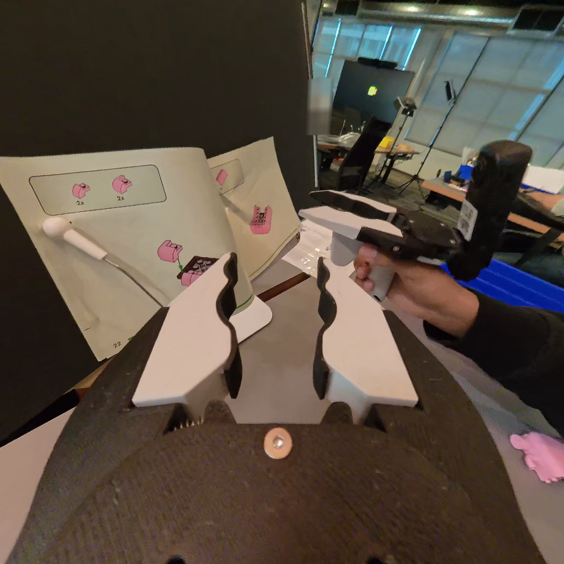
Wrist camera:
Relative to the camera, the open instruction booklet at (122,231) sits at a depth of 12 centimeters.
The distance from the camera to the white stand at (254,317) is 37 centimeters.
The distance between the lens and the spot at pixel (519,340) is 24 centimeters.
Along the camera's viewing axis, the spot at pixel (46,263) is 11 centimeters out.
